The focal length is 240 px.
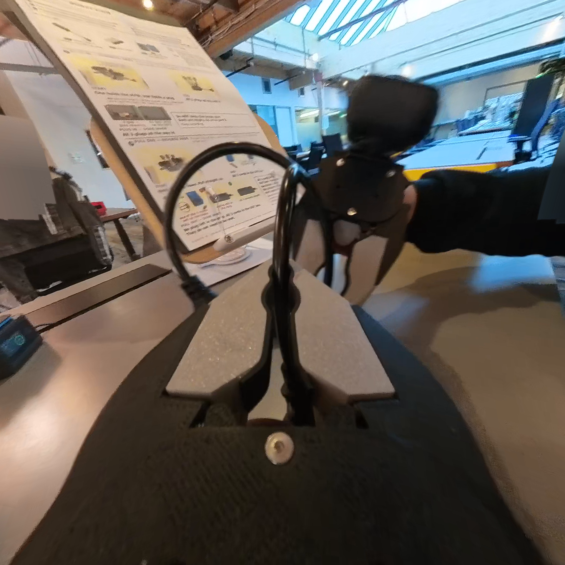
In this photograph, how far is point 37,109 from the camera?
13.027 ft

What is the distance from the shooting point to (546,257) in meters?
0.35

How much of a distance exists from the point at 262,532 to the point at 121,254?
12.322 ft

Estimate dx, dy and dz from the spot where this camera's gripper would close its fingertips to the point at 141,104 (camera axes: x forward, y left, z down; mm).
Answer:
(187, 201, -240)

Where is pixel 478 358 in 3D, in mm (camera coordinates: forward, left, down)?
(220, -181, 71)

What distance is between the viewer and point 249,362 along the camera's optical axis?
0.07 metres

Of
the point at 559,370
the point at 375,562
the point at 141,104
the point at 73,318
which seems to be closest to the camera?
the point at 375,562

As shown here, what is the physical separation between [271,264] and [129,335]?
11.94 inches

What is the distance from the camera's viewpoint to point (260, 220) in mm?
403

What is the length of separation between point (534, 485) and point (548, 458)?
2.4 centimetres

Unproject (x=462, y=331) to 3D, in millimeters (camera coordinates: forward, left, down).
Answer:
(251, -190, 52)

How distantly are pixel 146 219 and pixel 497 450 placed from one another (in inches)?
15.60

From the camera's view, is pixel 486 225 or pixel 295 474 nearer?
pixel 295 474

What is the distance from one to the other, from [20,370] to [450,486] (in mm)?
444

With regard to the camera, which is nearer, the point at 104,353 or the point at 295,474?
the point at 295,474

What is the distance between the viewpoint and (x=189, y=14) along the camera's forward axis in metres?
4.11

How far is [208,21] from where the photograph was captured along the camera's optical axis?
4.36 metres

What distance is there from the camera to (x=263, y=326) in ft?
0.28

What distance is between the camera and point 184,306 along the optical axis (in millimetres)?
373

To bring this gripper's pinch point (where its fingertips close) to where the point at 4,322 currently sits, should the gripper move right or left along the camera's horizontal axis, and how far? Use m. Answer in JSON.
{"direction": "left", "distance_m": 0.351}

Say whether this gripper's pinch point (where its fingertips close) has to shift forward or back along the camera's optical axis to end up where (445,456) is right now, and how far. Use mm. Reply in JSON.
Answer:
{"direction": "back", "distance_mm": 101}

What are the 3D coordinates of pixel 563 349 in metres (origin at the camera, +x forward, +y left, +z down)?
(0.215, -0.255, 0.061)

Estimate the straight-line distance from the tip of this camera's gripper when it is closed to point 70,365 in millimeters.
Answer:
315

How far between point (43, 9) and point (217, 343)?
548 millimetres

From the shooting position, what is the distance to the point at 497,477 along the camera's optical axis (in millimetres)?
146

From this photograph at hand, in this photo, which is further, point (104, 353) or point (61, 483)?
point (104, 353)

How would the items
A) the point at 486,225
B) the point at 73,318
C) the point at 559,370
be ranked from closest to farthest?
the point at 559,370 → the point at 486,225 → the point at 73,318
